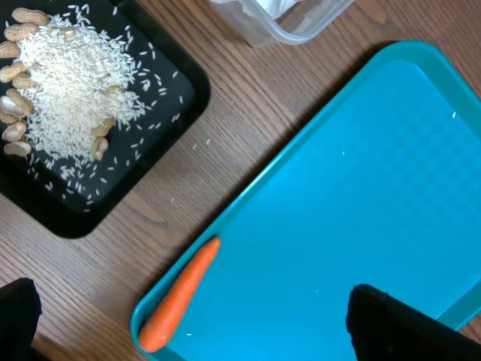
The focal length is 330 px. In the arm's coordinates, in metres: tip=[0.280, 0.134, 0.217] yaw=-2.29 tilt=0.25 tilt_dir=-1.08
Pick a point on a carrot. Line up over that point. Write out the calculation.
Carrot: at (160, 326)
Where the gripper would land: (171, 165)
Gap right in the picture ~ -0.011 m
Gap up in the picture ~ -0.157 m
Picture right, in the arm's axes = (cos(yaw), sin(yaw)) = (cos(-2.29), sin(-2.29)) = (-0.659, -0.752)
Picture up, in the arm's axes = (-sin(yaw), cos(yaw)) = (0.752, -0.659)
Move = gap right * picture right + gap up * picture up = -0.011 * (-0.659, -0.752) + (-0.157) * (0.752, -0.659) = (-0.111, 0.112) m
New position = tip + move = (0.280, 0.134) + (-0.111, 0.112) = (0.169, 0.246) m
Distance to move = sqrt((-0.111)**2 + 0.112**2) = 0.158 m
Already lined up (within 0.02 m)? 0.158 >= 0.02, so no
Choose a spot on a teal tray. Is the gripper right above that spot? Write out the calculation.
Teal tray: at (377, 206)
Where the gripper would land: (171, 165)
Gap right in the picture ~ 0.215 m
Gap up in the picture ~ -0.043 m
Picture right, in the arm's axes = (cos(yaw), sin(yaw)) = (cos(-2.29), sin(-2.29)) = (-0.659, -0.752)
Picture up, in the arm's axes = (-sin(yaw), cos(yaw)) = (0.752, -0.659)
Move = gap right * picture right + gap up * picture up = 0.215 * (-0.659, -0.752) + (-0.043) * (0.752, -0.659) = (-0.174, -0.133) m
New position = tip + move = (0.280, 0.134) + (-0.174, -0.133) = (0.106, 0.001) m
Distance to move = sqrt((-0.174)**2 + (-0.133)**2) = 0.219 m
Lined up (within 0.02 m)? 0.219 >= 0.02, so no
